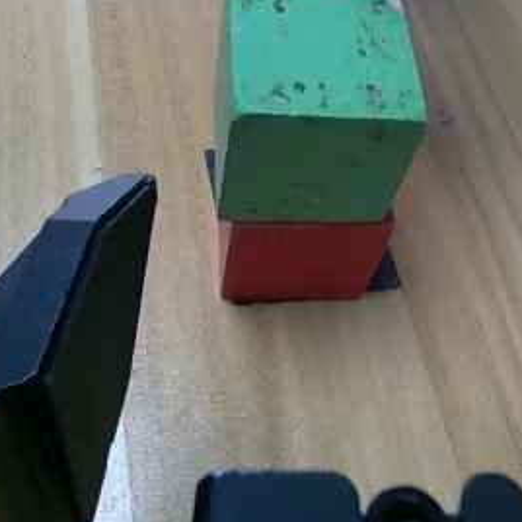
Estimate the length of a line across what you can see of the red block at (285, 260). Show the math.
Actual size ≈ 4.1 cm
Endpoints: (221, 264), (383, 256)
Apparent size = √((383 − 221)² + (264 − 256)²) = 162 px
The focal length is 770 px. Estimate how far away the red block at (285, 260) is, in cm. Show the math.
Depth = focal length × actual size ÷ apparent size = 770 × 4.1 ÷ 162 = 19.5 cm
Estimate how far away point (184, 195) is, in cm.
23.0
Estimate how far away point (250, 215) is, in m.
0.178
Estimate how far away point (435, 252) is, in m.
0.234
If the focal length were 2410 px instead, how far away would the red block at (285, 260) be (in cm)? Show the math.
Depth = focal length × actual size ÷ apparent size = 2410 × 4.1 ÷ 162 = 61.0 cm
